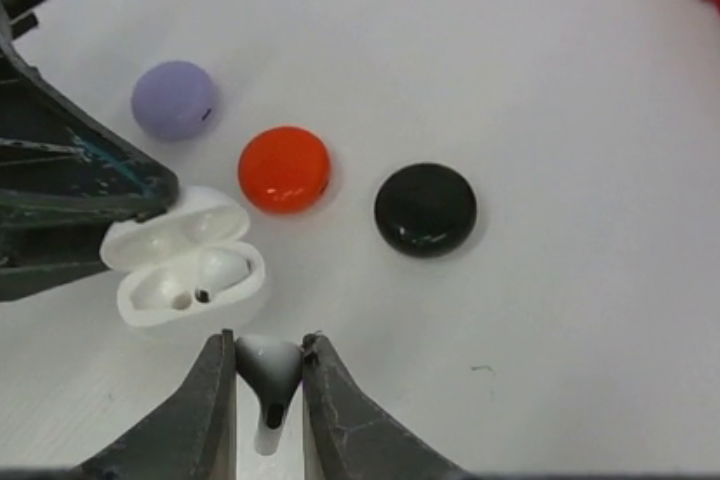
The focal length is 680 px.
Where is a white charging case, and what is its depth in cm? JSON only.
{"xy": [160, 253], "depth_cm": 21.0}
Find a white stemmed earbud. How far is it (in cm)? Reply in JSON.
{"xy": [268, 360], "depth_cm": 15.0}
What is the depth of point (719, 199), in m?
0.32
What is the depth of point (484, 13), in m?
0.39
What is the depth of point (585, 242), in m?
0.32
